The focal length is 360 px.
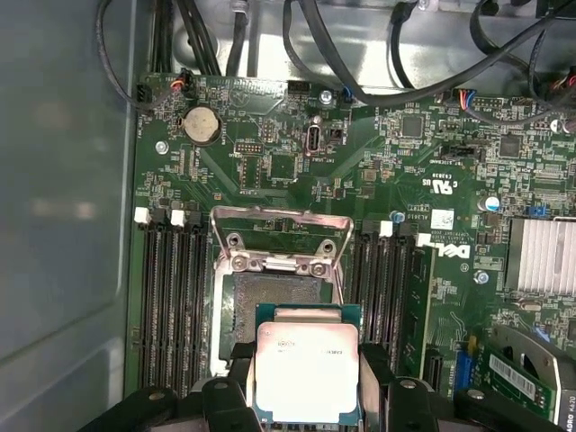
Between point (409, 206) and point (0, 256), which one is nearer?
point (0, 256)

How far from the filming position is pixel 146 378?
222mm

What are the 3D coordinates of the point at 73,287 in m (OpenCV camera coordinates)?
(-0.102, 0.032, 0.168)

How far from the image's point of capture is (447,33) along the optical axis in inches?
8.76

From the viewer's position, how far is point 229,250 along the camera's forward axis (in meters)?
0.21

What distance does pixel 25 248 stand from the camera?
13.6 centimetres

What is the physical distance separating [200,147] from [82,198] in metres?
0.07

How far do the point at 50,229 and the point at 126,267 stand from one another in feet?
0.24

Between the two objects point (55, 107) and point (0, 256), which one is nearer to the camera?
point (0, 256)

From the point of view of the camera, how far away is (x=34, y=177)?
137mm

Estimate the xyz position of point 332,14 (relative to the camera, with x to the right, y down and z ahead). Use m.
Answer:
(0.028, -0.129, 0.222)

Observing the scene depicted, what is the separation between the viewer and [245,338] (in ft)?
0.71

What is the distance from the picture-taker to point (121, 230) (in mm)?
211

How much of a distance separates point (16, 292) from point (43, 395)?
5.4 centimetres

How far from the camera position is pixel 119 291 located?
0.21m

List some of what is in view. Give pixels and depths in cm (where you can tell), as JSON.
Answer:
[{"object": "open socket", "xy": [271, 297]}, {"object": "cpu", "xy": [308, 371], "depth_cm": 14.3}]

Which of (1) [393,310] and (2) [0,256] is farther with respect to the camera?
(1) [393,310]

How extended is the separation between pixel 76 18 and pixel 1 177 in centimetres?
8.2
